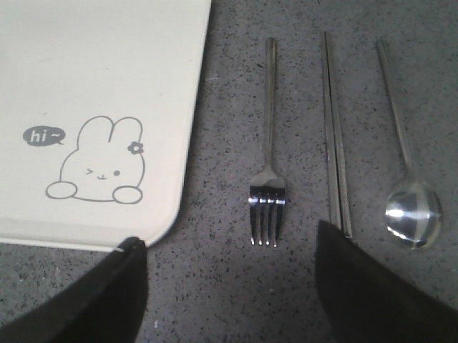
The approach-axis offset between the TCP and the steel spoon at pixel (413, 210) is 11.6 cm.
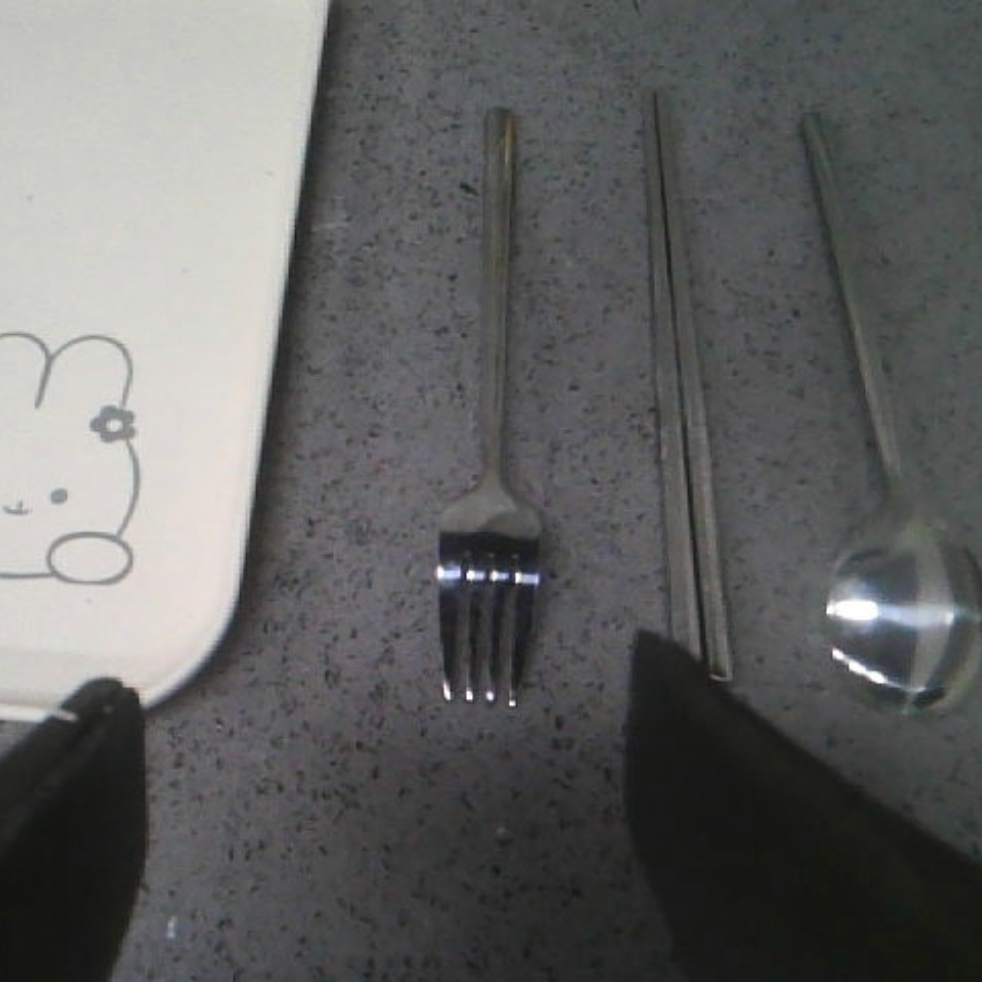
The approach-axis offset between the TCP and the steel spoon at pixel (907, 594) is 11.7 cm.
